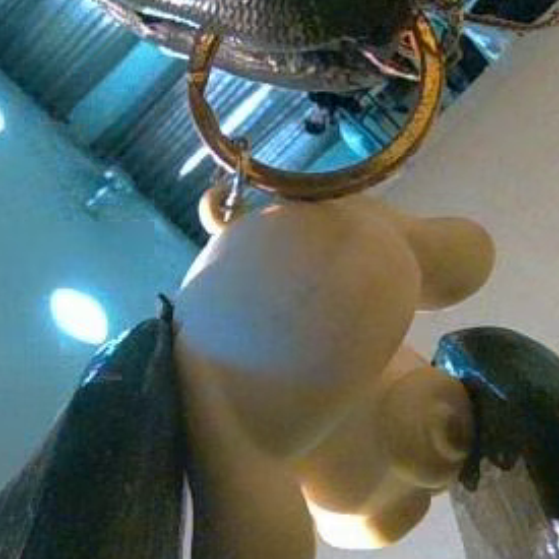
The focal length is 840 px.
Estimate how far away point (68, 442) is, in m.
0.072
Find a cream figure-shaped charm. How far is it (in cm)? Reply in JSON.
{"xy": [326, 431], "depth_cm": 8.5}
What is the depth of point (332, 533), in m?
0.092
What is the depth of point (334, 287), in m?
0.086
